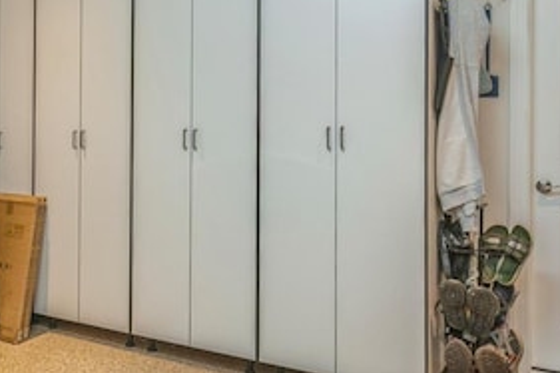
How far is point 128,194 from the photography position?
3409mm

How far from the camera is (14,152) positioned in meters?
3.69

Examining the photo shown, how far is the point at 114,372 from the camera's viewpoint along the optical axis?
3130 millimetres

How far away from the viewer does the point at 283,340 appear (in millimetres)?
3126

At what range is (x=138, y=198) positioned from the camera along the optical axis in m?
3.39

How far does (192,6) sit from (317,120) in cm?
89

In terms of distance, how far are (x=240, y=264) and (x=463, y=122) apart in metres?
1.20

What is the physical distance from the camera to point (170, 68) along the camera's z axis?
3259 millimetres

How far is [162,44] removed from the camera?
3267 mm

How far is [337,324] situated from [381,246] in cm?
41

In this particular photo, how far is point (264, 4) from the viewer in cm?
305

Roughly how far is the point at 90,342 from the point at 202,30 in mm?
1858

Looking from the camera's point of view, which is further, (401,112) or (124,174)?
(124,174)

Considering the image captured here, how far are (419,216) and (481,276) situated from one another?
1.17 ft

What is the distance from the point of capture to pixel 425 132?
2826 mm

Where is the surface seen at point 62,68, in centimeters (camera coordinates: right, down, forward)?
(-127, -69, 352)

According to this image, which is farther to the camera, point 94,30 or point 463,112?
point 94,30

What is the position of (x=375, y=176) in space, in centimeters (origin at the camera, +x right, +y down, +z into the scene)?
(39, -5, 292)

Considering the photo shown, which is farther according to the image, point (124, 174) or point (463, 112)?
point (124, 174)

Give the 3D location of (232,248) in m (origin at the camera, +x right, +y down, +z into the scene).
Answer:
(-0.25, 0.30, 3.20)

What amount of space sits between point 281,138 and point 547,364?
158 centimetres
